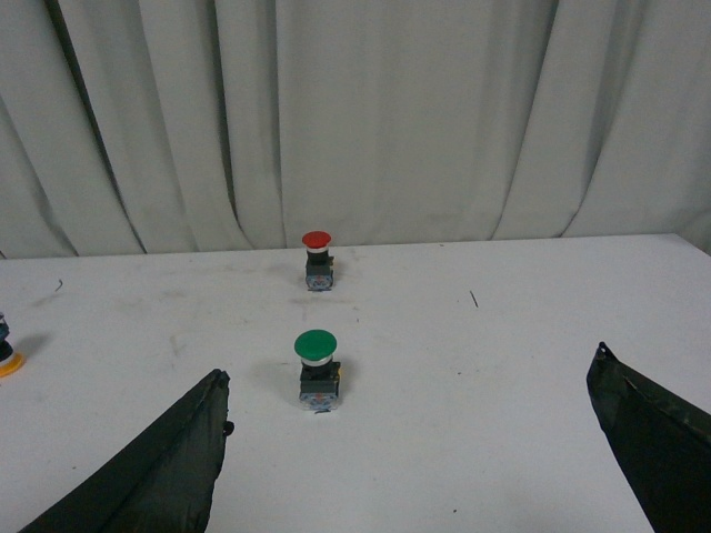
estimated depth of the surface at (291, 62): 54.4 centimetres
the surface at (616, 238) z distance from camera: 71.9 centimetres
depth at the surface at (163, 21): 51.5 centimetres
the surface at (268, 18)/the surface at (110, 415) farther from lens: the surface at (268, 18)
